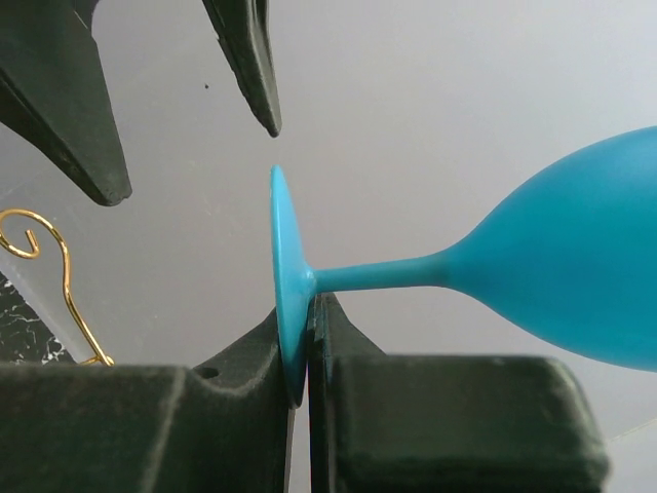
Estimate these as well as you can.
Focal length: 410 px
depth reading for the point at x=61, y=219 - 565 millimetres
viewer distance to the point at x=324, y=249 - 587 millimetres
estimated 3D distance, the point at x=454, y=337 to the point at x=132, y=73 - 590 millimetres
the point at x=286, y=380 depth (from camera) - 98 millimetres
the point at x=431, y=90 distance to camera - 544 millimetres
